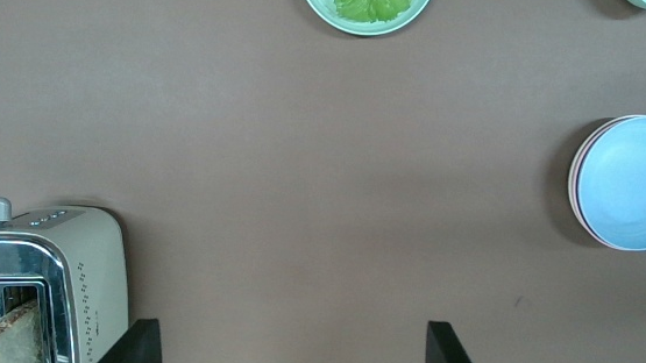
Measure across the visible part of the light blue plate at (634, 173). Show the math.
Physical span ≈ 19.7 cm
Edge pixels: (633, 118), (633, 249)
Span in pixels = 249 − 118 = 131 px
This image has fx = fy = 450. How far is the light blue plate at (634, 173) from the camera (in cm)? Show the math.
Distance = focal length × physical span ÷ span in pixels = 450 × 19.7 ÷ 131 = 67.7 cm
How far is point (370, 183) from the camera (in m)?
0.668
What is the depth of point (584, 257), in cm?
70.6
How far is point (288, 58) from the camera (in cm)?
63.7
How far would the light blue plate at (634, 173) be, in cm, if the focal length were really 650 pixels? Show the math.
Distance = focal length × physical span ÷ span in pixels = 650 × 19.7 ÷ 131 = 97.7 cm
